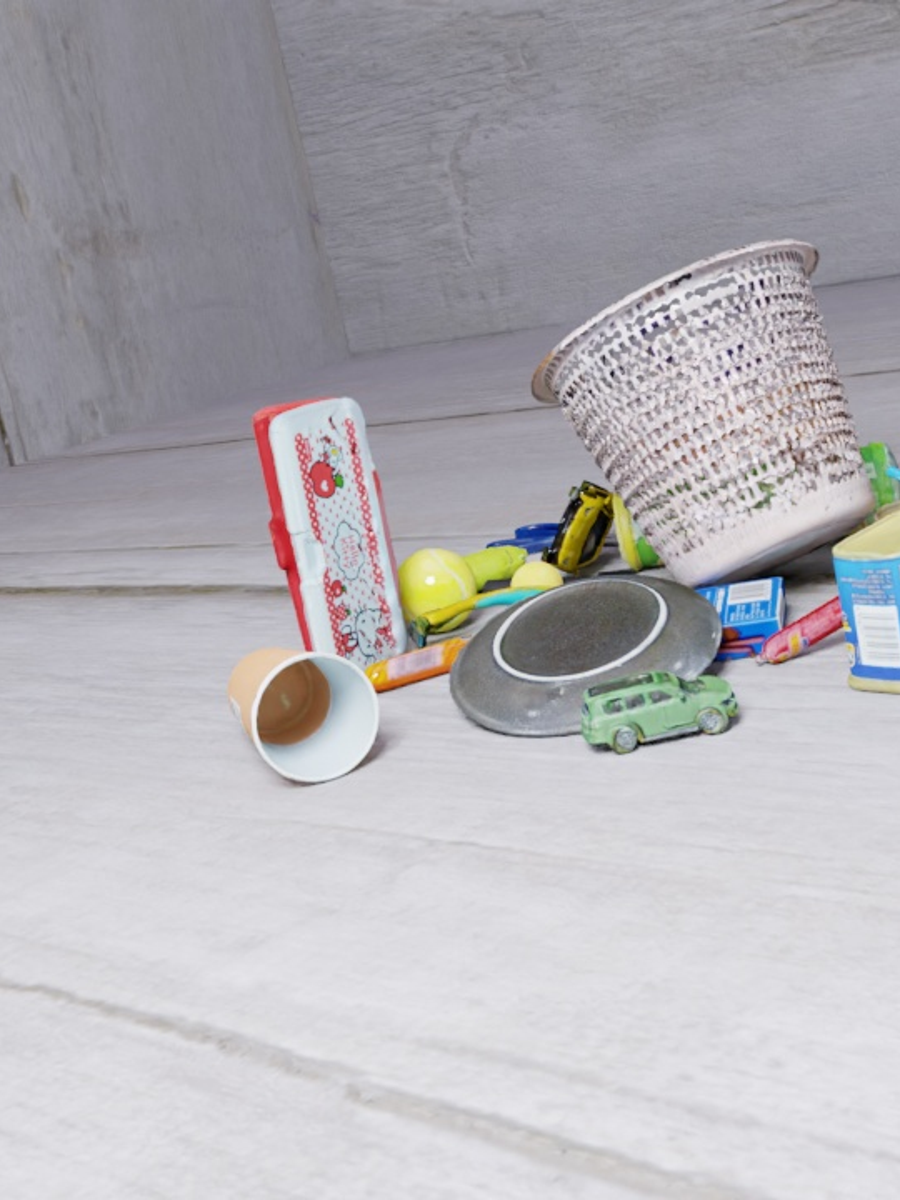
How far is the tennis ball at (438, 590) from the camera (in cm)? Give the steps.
Opposite edges: (398, 585), (477, 585)
Physical size ~ 6.1 cm
Size in pixels = 477 - 398 = 79 px
Focal length ~ 1530 px
Depth = focal length * physical size / size in pixels = 1530 * 6.1 / 79 = 118.1 cm
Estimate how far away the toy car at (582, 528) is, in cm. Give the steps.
Opposite edges: (603, 486), (562, 571)
Physical size ~ 7.7 cm
Size in pixels = sqrt((603 - 562)**2 + (571 - 486)**2) = 94 px
Depth = focal length * physical size / size in pixels = 1530 * 7.7 / 94 = 125.3 cm
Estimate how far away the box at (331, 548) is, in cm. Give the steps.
Opposite edges: (305, 399), (358, 666)
Physical size ~ 19.4 cm
Size in pixels = sqrt((358 - 305)**2 + (666 - 399)**2) = 272 px
Depth = focal length * physical size / size in pixels = 1530 * 19.4 / 272 = 109.1 cm
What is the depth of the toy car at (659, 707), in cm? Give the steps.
Opposite edges: (580, 725), (735, 694)
Physical size ~ 9.0 cm
Size in pixels = sqrt((735 - 580)**2 + (725 - 694)**2) = 158 px
Depth = focal length * physical size / size in pixels = 1530 * 9.0 / 158 = 87.2 cm
